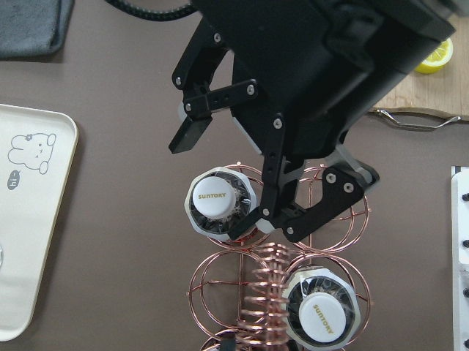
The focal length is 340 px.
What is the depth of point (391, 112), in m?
0.482
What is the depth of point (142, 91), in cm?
49.7
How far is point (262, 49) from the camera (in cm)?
13.9
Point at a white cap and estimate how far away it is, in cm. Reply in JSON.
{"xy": [214, 197], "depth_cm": 30.6}
